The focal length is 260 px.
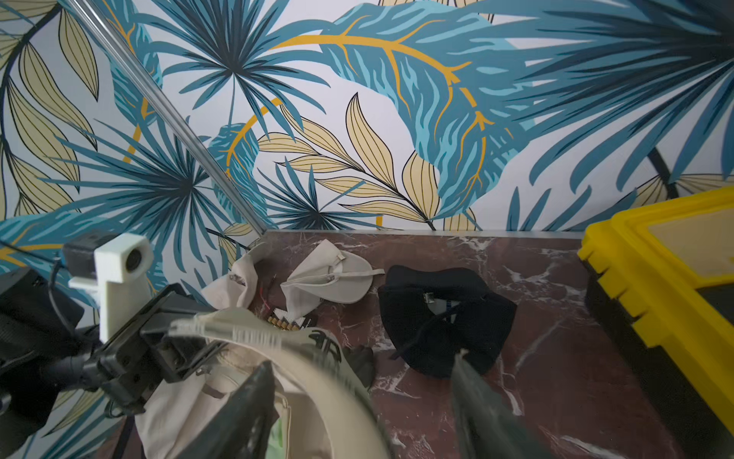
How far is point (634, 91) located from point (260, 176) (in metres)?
0.836

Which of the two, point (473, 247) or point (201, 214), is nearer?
point (473, 247)

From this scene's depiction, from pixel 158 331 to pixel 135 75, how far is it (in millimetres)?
760

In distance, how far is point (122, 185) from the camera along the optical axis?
66.9 centimetres

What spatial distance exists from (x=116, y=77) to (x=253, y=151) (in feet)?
1.183

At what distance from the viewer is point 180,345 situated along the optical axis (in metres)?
0.246

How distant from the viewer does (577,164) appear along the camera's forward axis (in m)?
0.453

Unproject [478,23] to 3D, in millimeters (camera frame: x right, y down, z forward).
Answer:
(175, -281, 383)

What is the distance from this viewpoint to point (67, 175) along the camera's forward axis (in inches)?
23.01

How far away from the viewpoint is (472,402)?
0.076m

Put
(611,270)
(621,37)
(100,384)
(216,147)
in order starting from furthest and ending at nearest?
(216,147)
(621,37)
(611,270)
(100,384)

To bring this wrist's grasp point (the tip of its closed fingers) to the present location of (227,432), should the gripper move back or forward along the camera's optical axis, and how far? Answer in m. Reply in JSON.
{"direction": "back", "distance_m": 0.032}

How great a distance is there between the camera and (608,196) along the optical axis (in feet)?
1.527

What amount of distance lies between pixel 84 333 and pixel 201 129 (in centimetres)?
66.1

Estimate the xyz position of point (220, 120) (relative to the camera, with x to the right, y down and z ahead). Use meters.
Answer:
(-0.389, -0.274, 0.715)

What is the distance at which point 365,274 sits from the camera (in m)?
0.618

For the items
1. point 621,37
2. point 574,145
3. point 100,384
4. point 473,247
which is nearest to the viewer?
point 100,384

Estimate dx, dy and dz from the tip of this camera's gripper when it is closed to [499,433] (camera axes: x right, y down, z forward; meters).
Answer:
(0.033, -0.003, -0.032)

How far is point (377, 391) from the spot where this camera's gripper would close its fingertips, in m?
0.413

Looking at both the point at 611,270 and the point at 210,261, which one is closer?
the point at 611,270

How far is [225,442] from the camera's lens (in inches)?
2.43

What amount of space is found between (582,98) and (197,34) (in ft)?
2.455

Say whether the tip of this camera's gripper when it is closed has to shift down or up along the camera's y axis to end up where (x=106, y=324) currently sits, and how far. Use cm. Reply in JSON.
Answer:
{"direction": "down", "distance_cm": 2.8}

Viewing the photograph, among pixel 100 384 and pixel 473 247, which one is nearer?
pixel 100 384

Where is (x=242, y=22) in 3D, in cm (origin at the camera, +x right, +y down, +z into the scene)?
(-23.4, -37.7, 51.2)

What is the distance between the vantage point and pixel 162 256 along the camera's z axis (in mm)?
747

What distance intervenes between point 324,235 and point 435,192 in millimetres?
372
